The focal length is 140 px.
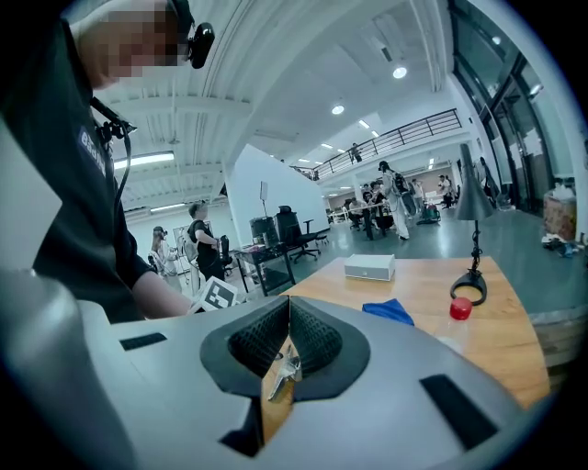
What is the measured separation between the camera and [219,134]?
2.00m

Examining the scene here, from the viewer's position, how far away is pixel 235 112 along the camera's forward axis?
4.814ft

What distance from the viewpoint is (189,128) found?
5.172 ft

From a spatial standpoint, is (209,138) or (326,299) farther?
(209,138)

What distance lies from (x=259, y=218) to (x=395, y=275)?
2.94 meters

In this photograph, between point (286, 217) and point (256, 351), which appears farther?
point (286, 217)

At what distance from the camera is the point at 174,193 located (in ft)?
11.90

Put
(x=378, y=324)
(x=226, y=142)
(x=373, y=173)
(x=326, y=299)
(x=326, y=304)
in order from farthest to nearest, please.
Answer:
(x=373, y=173) > (x=226, y=142) > (x=326, y=299) > (x=326, y=304) > (x=378, y=324)

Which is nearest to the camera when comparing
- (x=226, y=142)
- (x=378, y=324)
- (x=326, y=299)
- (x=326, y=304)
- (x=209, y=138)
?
(x=378, y=324)

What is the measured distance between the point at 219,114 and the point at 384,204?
3633 mm

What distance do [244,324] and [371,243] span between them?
301.7 centimetres

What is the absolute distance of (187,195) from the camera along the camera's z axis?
379.2cm

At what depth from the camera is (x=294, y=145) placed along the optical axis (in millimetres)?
4523

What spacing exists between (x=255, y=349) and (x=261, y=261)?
1.68 meters

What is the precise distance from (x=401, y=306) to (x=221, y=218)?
15.802 feet

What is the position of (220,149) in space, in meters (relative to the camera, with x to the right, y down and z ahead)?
(-1.524, -1.729, 2.430)

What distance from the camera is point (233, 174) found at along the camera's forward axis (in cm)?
300.6

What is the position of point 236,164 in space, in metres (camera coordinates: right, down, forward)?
(-1.387, -1.648, 3.044)

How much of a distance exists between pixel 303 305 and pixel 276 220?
3105 millimetres

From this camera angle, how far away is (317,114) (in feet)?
11.00

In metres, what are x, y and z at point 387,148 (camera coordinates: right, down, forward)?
(3.693, -3.335, 4.385)

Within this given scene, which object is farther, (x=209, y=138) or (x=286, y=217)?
(x=286, y=217)

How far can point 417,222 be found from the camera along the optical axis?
9.651 ft
